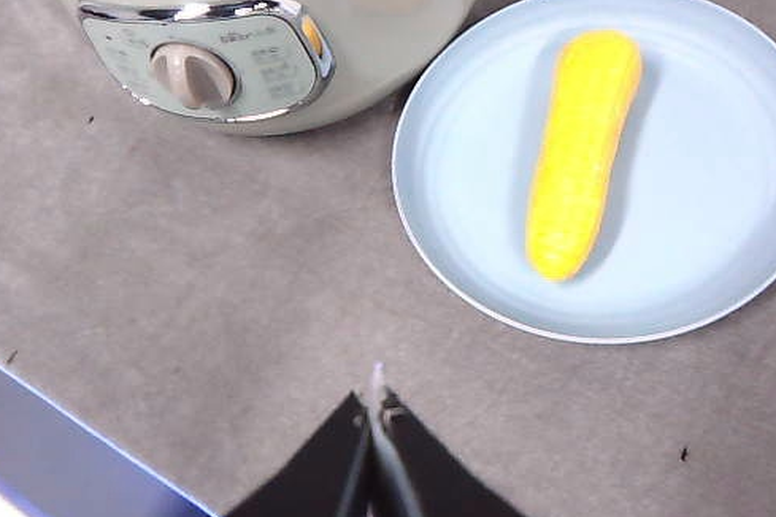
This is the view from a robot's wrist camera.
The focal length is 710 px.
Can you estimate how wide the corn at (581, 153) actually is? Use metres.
roughly 0.034 metres

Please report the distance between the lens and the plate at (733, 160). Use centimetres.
roughly 35.3 centimetres

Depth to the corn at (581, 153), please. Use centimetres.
roughly 33.3 centimetres

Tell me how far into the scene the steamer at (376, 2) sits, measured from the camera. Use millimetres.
roughly 338 millimetres

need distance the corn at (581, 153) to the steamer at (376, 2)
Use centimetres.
roughly 11.9 centimetres

